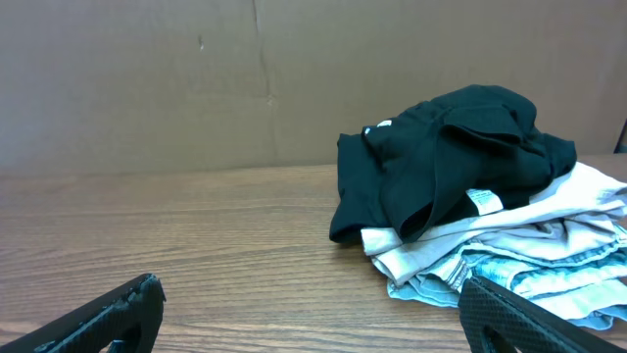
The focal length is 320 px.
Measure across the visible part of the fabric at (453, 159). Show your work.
Actual size ≈ 22.9 cm
Endpoints: (340, 196), (538, 132)
Apparent size = √((538 - 340)² + (196 - 132)²) = 208 px
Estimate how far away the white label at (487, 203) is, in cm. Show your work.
Actual size ≈ 2.7 cm
Endpoints: (478, 189), (493, 212)
Apparent size = √((493 - 478)² + (212 - 189)²) = 27 px
Depth = focal length · actual size / apparent size = 320 · 2.7 / 27 = 32.0 cm
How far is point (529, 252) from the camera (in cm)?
30.3
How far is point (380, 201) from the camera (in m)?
0.344
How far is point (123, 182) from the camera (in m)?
0.635
